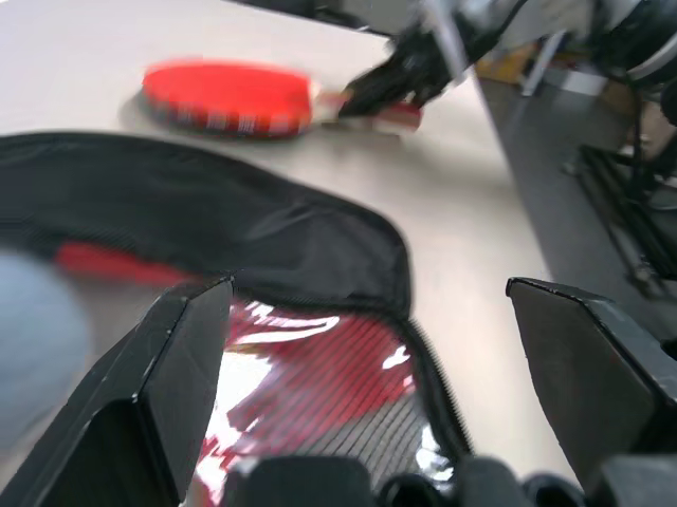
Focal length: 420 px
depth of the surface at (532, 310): 0.09 m
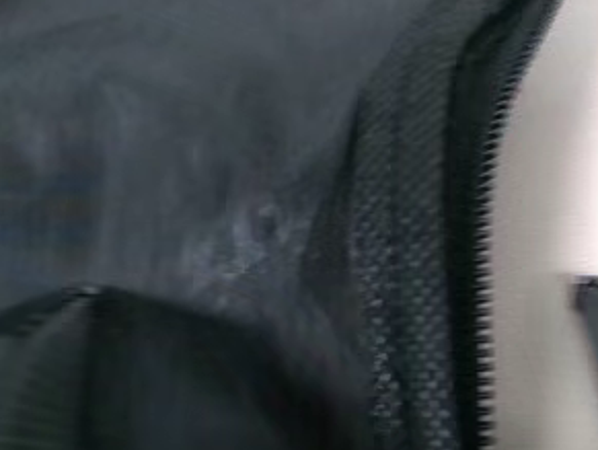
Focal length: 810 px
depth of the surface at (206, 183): 0.12 m
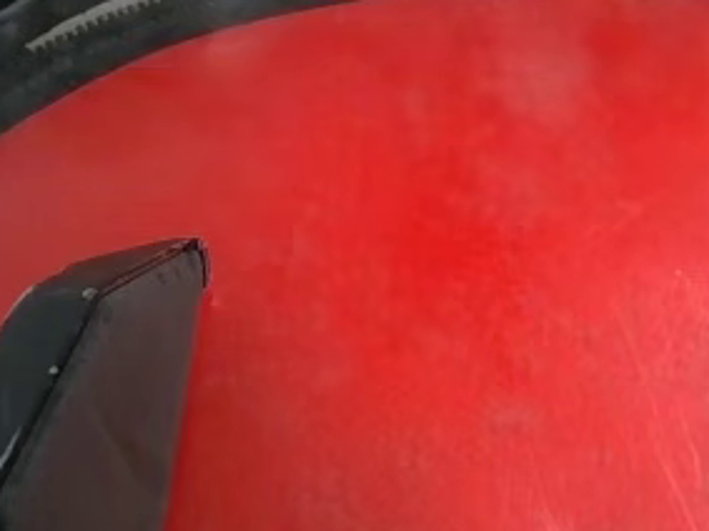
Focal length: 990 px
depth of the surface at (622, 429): 0.10 m
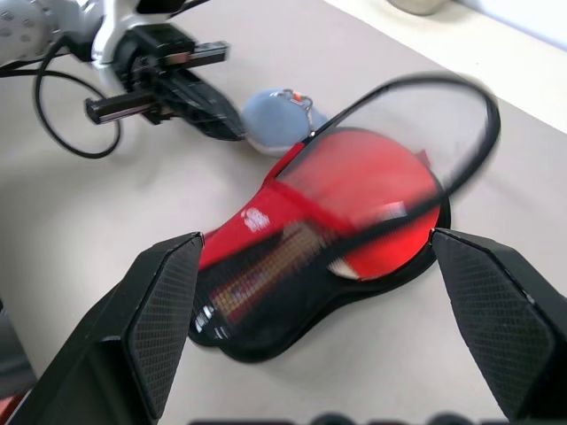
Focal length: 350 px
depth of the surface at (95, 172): 0.34 m
